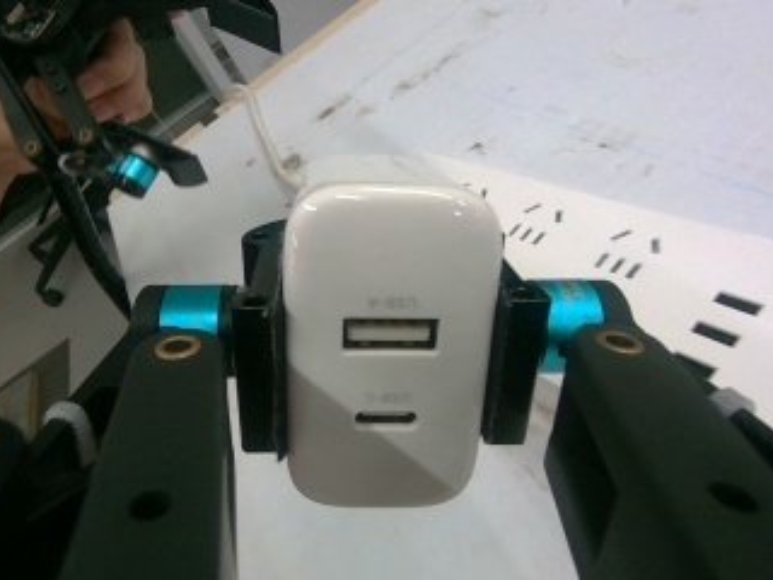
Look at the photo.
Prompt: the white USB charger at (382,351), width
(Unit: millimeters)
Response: 34 mm.

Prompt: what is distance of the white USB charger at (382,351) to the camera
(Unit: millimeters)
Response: 90 mm.

